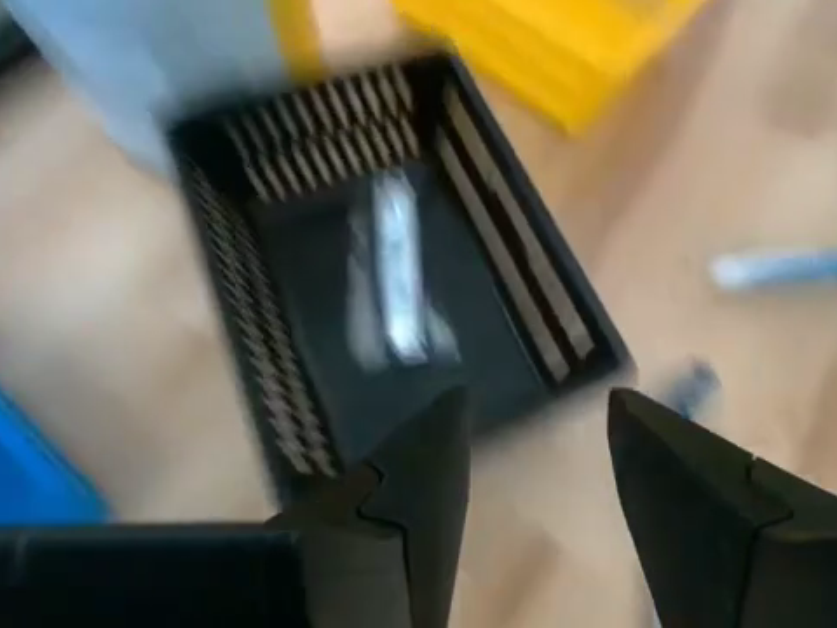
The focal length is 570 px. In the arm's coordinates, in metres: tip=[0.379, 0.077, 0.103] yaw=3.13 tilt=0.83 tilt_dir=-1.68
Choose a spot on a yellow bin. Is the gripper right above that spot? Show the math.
Yellow bin: pixel (562, 49)
Where the gripper would land: (489, 507)
Error right in the image ~ 0.024 m
Error up in the image ~ 0.174 m
Image right, in the arm's axes = (cos(yaw), sin(yaw)) = (cos(3.13), sin(3.13)) = (-1.000, 0.012)
Image up, in the arm's axes = (-sin(yaw), cos(yaw)) = (-0.012, -1.000)
Move = error right * image right + error up * image up = 0.024 * (-1.000, 0.012) + 0.174 * (-0.012, -1.000) = (-0.026, -0.174) m
New position = tip + move = (0.379, 0.077) + (-0.026, -0.174) = (0.353, -0.097) m
Length of the move = sqrt((-0.026)**2 + (-0.174)**2) = 0.176 m
Lined up (within 0.02 m)? 0.176 >= 0.02, so no
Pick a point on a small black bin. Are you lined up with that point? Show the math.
Small black bin: pixel (283, 154)
Where the gripper would land: (489, 507)
Error right in the image ~ -0.089 m
Error up in the image ~ 0.133 m
Image right, in the arm's axes = (cos(yaw), sin(yaw)) = (cos(3.13), sin(3.13)) = (-1.000, 0.012)
Image up, in the arm's axes = (-sin(yaw), cos(yaw)) = (-0.012, -1.000)
Move = error right * image right + error up * image up = -0.089 * (-1.000, 0.012) + 0.133 * (-0.012, -1.000) = (0.087, -0.134) m
New position = tip + move = (0.379, 0.077) + (0.087, -0.134) = (0.466, -0.057) m
Length of the move = sqrt(0.087**2 + (-0.134)**2) = 0.160 m
Lined up (within 0.02 m)? 0.160 >= 0.02, so no
